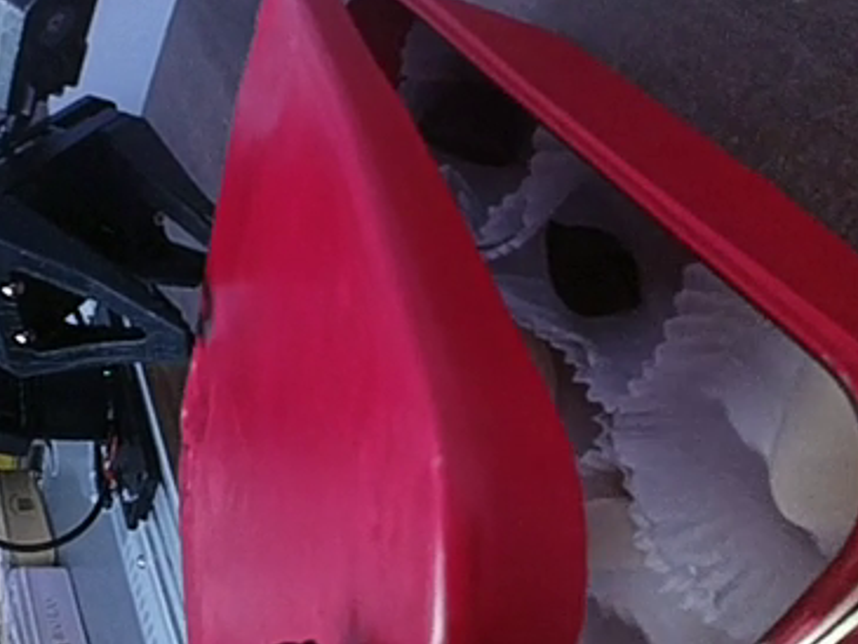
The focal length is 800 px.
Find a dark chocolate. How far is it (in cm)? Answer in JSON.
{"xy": [591, 264], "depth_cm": 19.3}
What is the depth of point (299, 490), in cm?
11.7
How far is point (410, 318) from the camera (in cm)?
8.2
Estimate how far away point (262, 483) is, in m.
0.144
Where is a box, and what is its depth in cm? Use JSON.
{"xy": [852, 325], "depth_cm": 10.3}
